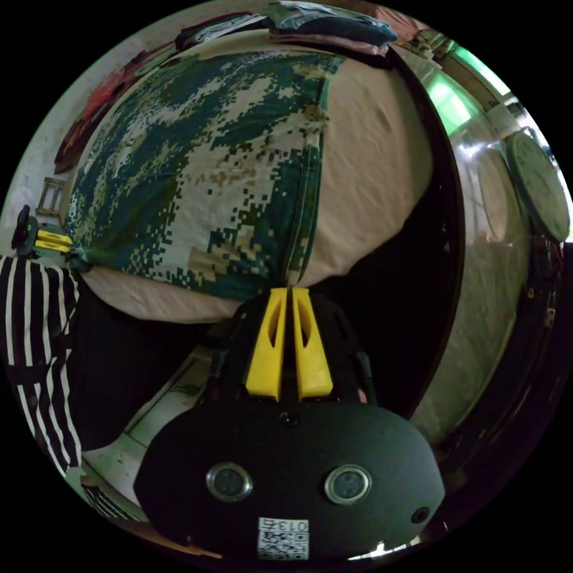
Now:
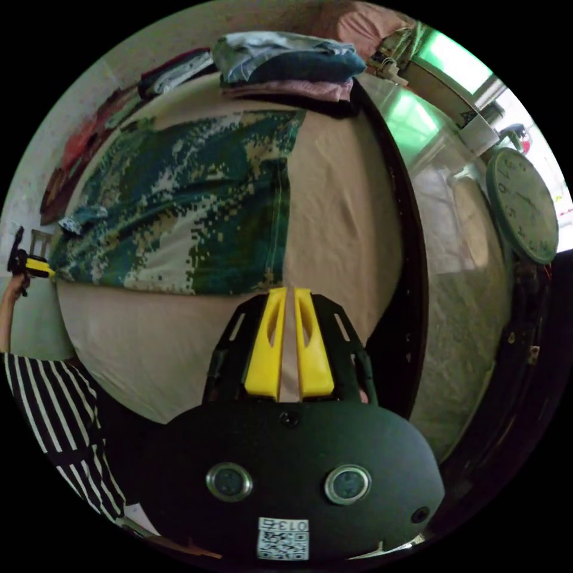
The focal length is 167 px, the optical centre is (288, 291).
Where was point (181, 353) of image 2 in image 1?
[196, 206]
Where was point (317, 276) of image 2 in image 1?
[356, 149]
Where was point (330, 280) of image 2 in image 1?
[368, 155]
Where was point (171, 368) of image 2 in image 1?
[178, 227]
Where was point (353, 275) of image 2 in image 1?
[389, 158]
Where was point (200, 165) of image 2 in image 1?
[250, 74]
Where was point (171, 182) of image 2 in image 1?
[220, 83]
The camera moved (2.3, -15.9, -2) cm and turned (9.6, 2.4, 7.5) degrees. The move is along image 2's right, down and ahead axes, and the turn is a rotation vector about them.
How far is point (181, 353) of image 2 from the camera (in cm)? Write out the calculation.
Same point in image 1: (196, 206)
Lens distortion: too large to triangulate
Depth: about 21.7 cm
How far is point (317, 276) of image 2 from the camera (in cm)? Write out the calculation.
Same point in image 1: (356, 149)
Lens distortion: too large to triangulate
Depth: about 23.0 cm
